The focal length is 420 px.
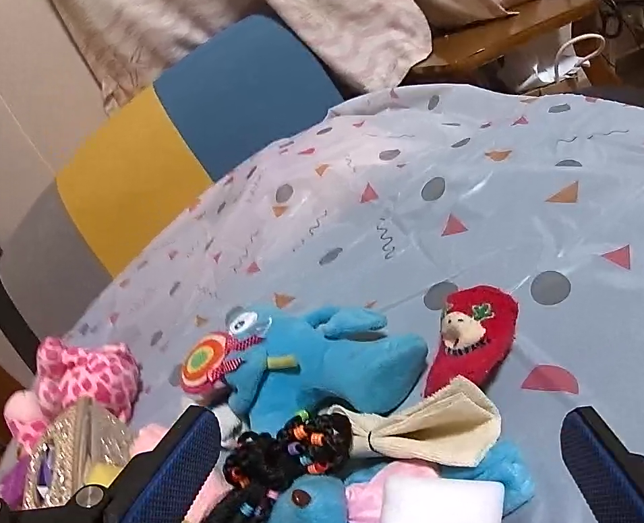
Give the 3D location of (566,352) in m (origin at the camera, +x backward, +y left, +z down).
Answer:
(-0.225, -0.154, 0.057)

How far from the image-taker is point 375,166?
0.51m

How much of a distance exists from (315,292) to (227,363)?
0.503 ft

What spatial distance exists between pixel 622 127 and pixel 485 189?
0.18 metres

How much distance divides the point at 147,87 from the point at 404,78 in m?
0.73

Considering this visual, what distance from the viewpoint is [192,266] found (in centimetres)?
70.2

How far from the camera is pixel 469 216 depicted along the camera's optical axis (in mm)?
384

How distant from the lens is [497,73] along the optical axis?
0.91 meters

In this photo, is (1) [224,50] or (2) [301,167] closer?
(2) [301,167]

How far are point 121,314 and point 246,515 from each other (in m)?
0.62

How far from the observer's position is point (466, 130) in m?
0.54

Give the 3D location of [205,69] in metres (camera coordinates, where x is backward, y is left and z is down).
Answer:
(-0.928, 0.304, -0.474)

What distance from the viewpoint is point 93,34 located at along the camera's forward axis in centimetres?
93.6

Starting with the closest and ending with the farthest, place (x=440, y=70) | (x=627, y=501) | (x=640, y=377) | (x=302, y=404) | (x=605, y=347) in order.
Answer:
(x=627, y=501), (x=640, y=377), (x=605, y=347), (x=302, y=404), (x=440, y=70)

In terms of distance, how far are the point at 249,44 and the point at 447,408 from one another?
3.207 feet

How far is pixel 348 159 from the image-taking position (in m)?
0.56

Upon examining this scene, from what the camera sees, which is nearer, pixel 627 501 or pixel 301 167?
pixel 627 501

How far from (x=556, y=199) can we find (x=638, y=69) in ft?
5.09

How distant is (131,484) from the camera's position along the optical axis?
72 millimetres

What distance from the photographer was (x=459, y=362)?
24.6cm

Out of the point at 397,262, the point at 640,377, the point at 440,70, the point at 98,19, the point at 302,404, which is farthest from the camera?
the point at 98,19

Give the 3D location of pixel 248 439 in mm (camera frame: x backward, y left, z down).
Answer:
(-239, 49, 109)

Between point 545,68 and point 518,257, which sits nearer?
point 518,257
